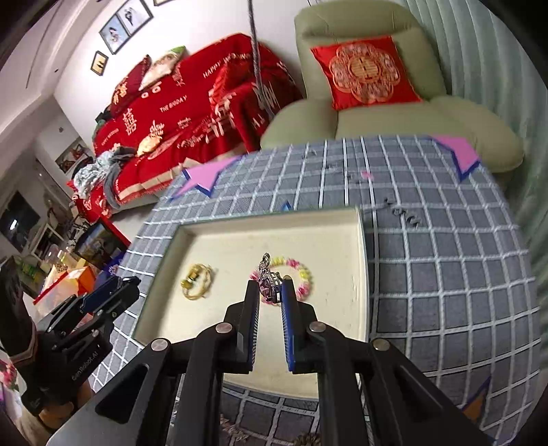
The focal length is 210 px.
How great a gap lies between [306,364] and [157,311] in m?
0.290

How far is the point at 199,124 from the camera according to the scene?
116.0 centimetres

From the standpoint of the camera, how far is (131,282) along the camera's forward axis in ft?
0.549

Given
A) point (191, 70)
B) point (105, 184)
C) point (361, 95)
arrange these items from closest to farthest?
point (361, 95)
point (191, 70)
point (105, 184)

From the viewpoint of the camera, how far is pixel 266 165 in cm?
41.9

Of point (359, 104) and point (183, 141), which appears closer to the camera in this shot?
point (359, 104)

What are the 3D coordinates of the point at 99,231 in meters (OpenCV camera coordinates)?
(-0.578, -0.012, 0.556)

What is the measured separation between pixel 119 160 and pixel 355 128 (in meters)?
1.838

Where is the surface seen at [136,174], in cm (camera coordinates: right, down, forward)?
(-94.5, -43.3, 125.9)

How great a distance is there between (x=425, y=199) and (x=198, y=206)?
410 millimetres

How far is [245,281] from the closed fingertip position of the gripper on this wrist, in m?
0.139

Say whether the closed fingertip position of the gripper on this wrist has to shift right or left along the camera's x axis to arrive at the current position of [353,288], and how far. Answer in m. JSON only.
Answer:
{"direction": "right", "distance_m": 0.091}

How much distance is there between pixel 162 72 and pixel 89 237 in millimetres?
1400

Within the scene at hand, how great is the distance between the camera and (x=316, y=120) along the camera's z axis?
632mm

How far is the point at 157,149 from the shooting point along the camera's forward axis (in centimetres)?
130.0

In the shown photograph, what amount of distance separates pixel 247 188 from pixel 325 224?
18.3 cm

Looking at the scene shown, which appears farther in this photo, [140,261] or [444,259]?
[140,261]

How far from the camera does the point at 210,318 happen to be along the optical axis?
246mm

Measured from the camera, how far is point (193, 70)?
1.121 m

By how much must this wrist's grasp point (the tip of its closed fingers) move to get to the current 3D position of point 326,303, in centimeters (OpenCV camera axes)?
(6.1, 3.6, 8.2)

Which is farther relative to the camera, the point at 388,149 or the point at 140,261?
the point at 140,261

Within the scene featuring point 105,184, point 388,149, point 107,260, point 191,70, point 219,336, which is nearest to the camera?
point 219,336

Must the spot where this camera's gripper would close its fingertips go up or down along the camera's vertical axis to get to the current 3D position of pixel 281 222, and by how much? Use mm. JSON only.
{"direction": "up", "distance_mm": 53}

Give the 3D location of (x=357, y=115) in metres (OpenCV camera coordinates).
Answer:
(0.338, -0.452, 0.658)

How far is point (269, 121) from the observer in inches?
31.18

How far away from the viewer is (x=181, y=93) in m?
1.255

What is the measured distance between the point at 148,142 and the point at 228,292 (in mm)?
1711
